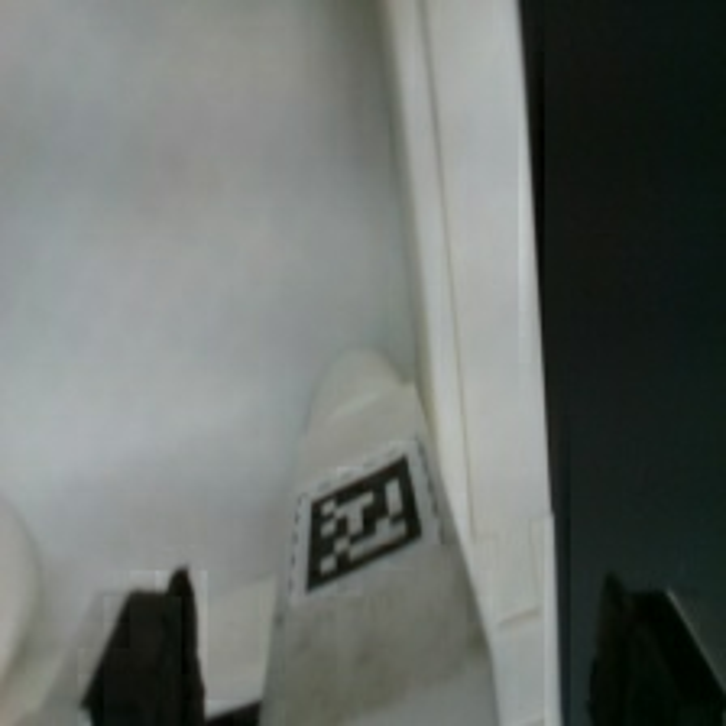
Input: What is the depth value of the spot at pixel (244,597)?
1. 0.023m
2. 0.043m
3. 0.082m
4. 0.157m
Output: 4. 0.157m
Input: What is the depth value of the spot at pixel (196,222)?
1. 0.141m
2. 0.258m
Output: 1. 0.141m
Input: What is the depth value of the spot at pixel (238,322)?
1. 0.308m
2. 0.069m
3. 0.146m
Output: 3. 0.146m
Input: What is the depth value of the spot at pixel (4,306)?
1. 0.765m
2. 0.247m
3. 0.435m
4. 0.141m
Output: 4. 0.141m
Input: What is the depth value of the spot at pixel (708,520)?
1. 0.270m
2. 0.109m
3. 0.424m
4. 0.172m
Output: 4. 0.172m
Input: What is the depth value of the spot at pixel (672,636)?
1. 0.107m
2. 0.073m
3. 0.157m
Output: 2. 0.073m
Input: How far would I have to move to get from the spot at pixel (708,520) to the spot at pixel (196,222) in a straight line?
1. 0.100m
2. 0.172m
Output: 2. 0.172m
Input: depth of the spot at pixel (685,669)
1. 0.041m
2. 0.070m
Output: 2. 0.070m
